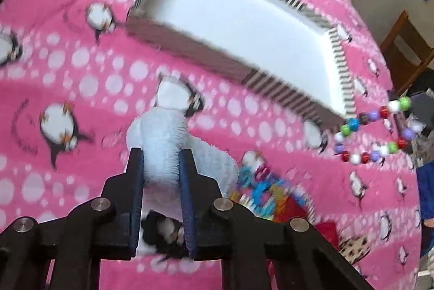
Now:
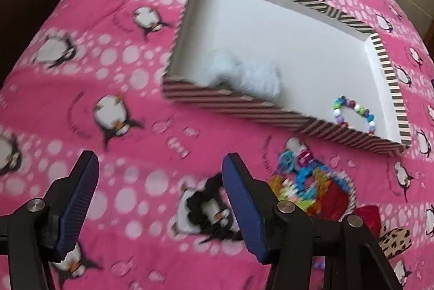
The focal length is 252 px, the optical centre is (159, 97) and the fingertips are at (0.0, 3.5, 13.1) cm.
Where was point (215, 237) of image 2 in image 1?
[172, 256]
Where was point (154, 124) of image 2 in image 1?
[105, 138]
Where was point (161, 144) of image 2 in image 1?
[112, 160]
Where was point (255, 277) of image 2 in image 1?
out of view
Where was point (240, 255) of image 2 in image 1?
[198, 273]
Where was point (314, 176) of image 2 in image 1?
[272, 192]
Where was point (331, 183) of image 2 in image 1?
[288, 198]
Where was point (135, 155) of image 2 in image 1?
[85, 172]
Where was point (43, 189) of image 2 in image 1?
out of view
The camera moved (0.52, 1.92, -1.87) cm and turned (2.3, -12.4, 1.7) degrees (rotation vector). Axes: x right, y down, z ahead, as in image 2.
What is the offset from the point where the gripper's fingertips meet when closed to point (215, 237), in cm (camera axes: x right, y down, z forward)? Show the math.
In image 1: (172, 256)
Lens distortion: too large to triangulate
Depth by eye ≈ 18.2 cm
Right of the camera ≈ 4.6 cm
Down from the camera ≈ 11.6 cm
From the fingertips = (right, down, depth) − fingertips = (4.6, 11.6, 18.2) − (0.0, 3.5, 13.1) = (4.6, 8.1, 5.1) cm
Between the fingers? no
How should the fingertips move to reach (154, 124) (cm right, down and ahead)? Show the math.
In image 1: (105, 138)
Lens distortion: small
With the camera's turn undone = (105, 138) rotated by (-2.3, 12.4, -1.7) degrees = (162, 148)
Shift in y = 148 − 124 = 24 px
Pixels from centre = 148 − 97 = 51 px
Depth = (focal length × move down − pixels from centre × move ahead) / shift = (252 × 1.92 − 51 × (-1.87)) / 24 = (483.84 − (-95.37)) / 24 = 579.21 / 24 = 24.1 cm
Right of the camera = (x − centre x) × depth / focal length = (154 − 159) × 24.1 / 252 = -0.5 cm
Down from the camera = (y − centre y) × depth / focal length = (124 − 97) × 24.1 / 252 = 2.6 cm
From the fingertips = (right, down, depth) − fingertips = (-0.5, 2.6, 24.1) − (0.0, 3.5, 13.1) = (-0.5, -0.9, 11.0) cm
Between the fingers? no
